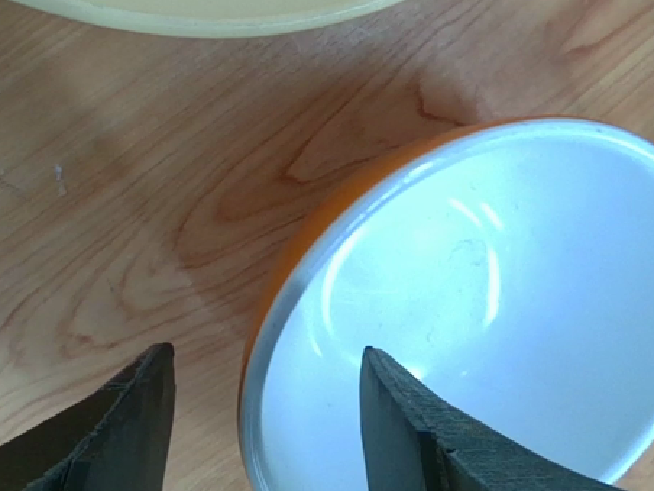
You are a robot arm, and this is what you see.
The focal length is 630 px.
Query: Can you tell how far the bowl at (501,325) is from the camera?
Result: 18.9 centimeters
